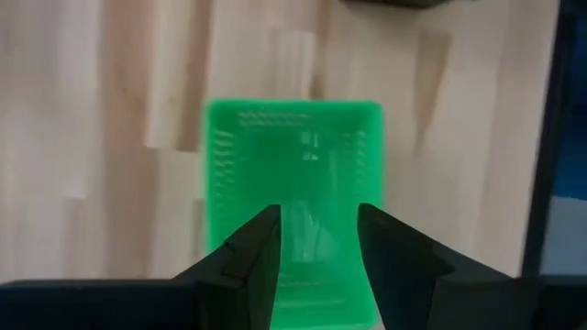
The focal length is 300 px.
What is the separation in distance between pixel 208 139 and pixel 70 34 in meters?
0.163

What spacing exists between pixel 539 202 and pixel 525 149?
0.056 metres

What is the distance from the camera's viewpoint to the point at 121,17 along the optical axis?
23.8 cm

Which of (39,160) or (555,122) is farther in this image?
(555,122)

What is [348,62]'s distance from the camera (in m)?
0.261

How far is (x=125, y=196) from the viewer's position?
0.248m

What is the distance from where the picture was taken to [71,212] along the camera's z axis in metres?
0.245

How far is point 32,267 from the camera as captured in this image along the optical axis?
0.244 metres

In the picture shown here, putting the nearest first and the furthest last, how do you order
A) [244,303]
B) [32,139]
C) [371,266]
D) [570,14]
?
1. [244,303]
2. [371,266]
3. [32,139]
4. [570,14]

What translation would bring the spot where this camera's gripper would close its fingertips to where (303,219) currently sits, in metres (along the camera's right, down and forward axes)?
(-0.004, 0.027, 0.152)

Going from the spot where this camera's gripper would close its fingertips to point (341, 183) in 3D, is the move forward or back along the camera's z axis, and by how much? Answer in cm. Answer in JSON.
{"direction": "forward", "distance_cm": 14.8}

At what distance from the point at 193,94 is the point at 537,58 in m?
0.319

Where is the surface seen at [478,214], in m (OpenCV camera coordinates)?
(0.181, 0.046, 0.293)

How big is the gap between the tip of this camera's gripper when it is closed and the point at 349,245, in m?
0.172

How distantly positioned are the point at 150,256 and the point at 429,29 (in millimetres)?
317

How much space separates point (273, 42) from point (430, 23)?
5.62 inches

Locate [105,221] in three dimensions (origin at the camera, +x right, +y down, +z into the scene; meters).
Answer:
(-0.160, 0.045, 0.248)

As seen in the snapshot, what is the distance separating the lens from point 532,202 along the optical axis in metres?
0.296

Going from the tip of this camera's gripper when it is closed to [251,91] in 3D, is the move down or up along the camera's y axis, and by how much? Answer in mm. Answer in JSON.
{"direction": "up", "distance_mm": 84}

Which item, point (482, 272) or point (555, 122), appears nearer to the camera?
point (482, 272)

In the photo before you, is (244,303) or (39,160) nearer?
(244,303)

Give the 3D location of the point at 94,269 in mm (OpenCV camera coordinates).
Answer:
(-170, 86, 249)

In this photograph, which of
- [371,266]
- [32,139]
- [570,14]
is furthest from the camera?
[570,14]

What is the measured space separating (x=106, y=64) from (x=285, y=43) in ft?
0.485

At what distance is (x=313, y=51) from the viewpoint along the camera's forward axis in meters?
0.257

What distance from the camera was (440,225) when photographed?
289 millimetres

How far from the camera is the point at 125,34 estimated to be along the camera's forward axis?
0.785 feet
